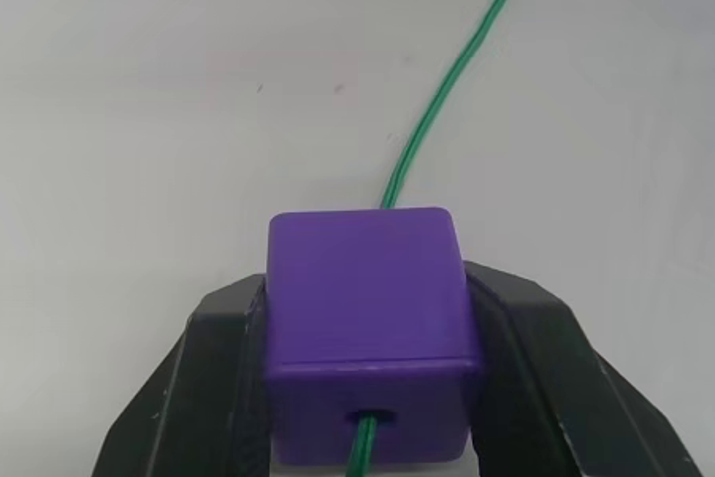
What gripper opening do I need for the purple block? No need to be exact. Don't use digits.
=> one inch
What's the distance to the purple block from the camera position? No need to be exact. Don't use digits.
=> three inches
